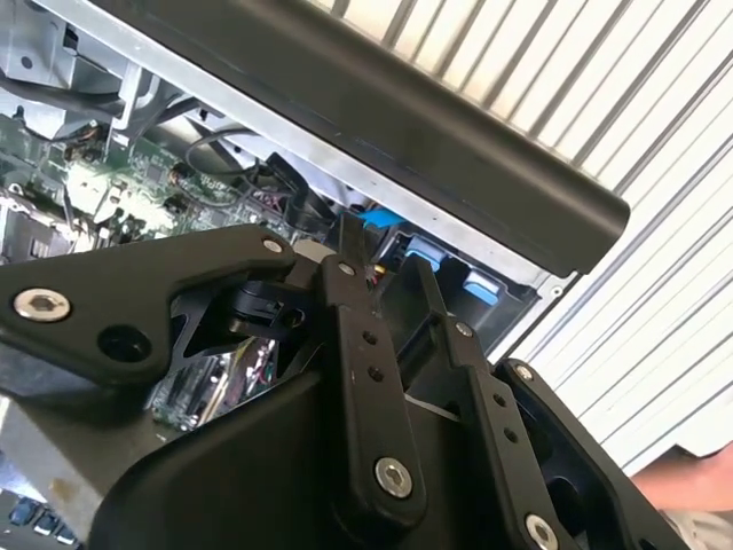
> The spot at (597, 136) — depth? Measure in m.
That's 0.312 metres.
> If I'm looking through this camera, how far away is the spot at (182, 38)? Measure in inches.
It's 6.5 inches away.
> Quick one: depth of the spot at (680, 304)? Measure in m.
Depth: 0.358 metres.
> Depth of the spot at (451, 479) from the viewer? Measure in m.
Depth: 0.081 metres.
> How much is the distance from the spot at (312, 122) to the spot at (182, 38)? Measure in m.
Roughly 0.056 metres in a straight line.
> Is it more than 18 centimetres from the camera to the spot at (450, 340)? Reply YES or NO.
NO
